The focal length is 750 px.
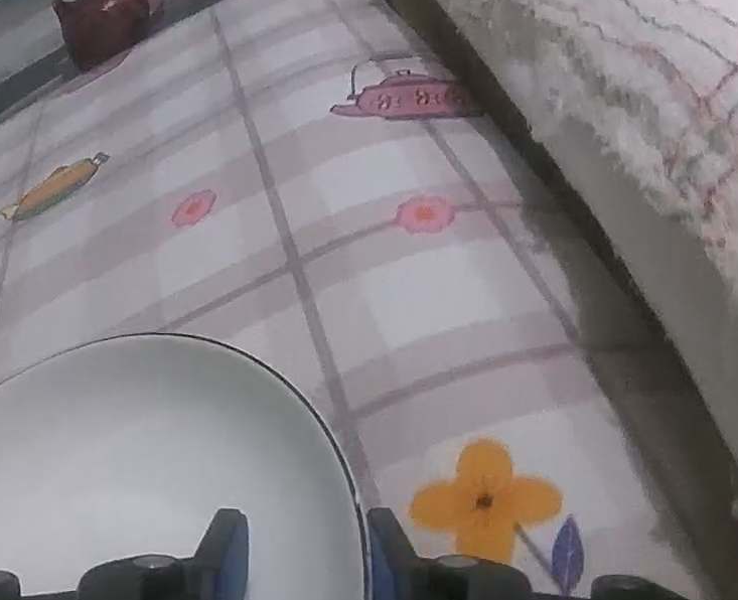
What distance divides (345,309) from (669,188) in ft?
0.36

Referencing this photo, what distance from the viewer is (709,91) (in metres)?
0.17

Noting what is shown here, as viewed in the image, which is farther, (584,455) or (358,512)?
(584,455)

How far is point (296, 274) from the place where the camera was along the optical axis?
0.862ft

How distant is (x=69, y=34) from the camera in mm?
644

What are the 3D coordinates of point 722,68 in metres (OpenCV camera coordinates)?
(0.091, -0.060, 0.172)

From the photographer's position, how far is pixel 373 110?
33.4cm

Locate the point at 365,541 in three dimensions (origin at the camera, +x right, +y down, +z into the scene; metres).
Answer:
(0.000, 0.044, 0.132)

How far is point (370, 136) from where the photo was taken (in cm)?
31.6

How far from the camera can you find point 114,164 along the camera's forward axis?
39.0 centimetres

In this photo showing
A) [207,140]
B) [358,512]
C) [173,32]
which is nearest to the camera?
[358,512]

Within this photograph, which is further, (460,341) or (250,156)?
(250,156)

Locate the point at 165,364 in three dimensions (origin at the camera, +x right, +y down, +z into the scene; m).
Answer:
(-0.053, 0.017, 0.192)

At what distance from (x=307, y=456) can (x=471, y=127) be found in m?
0.21

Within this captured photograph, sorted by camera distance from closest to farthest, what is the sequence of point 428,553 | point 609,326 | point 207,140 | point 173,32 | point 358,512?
1. point 358,512
2. point 428,553
3. point 609,326
4. point 207,140
5. point 173,32

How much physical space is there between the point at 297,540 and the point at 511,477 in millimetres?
58

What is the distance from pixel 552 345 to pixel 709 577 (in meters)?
0.08

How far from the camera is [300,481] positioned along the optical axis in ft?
0.52

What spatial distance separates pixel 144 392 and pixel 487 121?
208mm

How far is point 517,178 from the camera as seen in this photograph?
29.3 centimetres

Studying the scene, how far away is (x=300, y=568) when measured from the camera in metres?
0.15

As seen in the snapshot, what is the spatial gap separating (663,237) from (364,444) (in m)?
0.10

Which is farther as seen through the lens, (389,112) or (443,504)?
(389,112)
